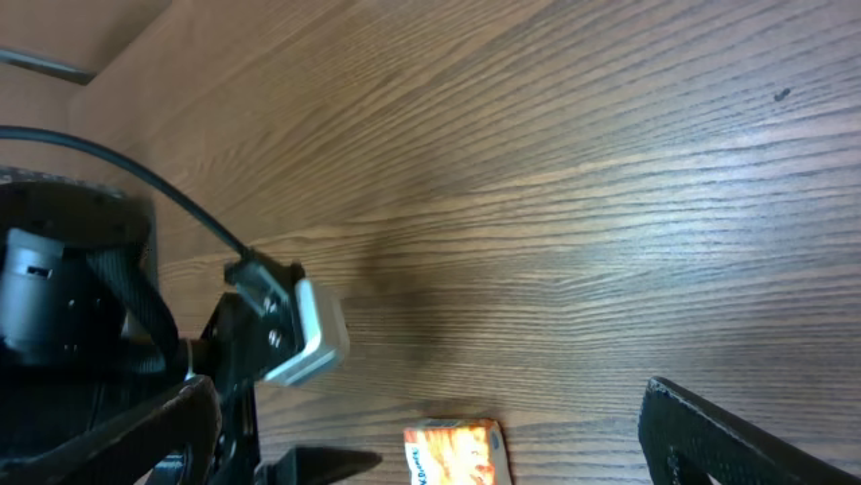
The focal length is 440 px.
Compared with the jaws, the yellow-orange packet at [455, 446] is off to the right.
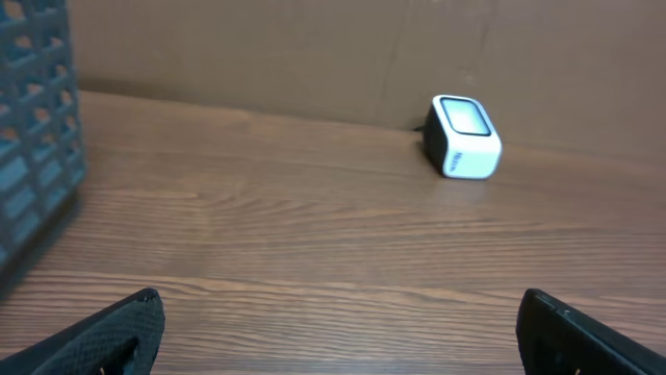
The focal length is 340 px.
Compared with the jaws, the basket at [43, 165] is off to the left.
